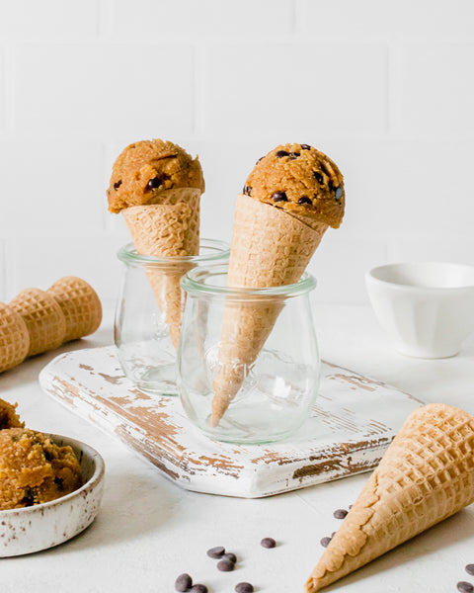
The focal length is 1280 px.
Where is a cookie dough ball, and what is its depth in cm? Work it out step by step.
Location: (299, 183)
Edges: (255, 166), (344, 201)
Size in the image = √((344 - 255)² + (201 - 166)²) = 96 px
Physical size ≈ 4.6 cm
Distance = focal length × physical size / size in the image = 1280 × 4.6 / 96 = 61.3 cm
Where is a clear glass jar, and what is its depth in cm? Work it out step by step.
Location: (247, 357)
Edges: (225, 266), (263, 442)
Size in the image = √((263 - 225)² + (442 - 266)²) = 180 px
Physical size ≈ 9.1 cm
Distance = focal length × physical size / size in the image = 1280 × 9.1 / 180 = 64.7 cm
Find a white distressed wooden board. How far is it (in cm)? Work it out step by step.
Location: (223, 465)
Edges: (42, 387), (386, 447)
Size in the image = √((386 - 42)² + (447 - 387)²) = 349 px
Physical size ≈ 18.1 cm
Distance = focal length × physical size / size in the image = 1280 × 18.1 / 349 = 66.4 cm
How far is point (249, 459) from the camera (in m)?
0.620
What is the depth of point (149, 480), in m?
0.630
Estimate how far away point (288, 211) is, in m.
0.621
